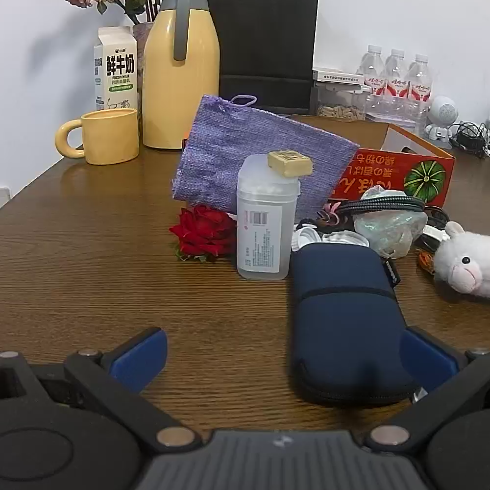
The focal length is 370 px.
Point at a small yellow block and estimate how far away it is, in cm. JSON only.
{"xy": [290, 163], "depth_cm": 24.3}
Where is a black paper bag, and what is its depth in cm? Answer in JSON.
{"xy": [267, 45], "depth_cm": 66.6}
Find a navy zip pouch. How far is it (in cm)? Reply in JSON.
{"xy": [345, 319], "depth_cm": 20.3}
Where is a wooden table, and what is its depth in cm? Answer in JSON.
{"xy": [66, 265], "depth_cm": 27.4}
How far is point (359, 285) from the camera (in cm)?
23.0
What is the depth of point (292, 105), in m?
0.721
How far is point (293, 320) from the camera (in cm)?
22.3
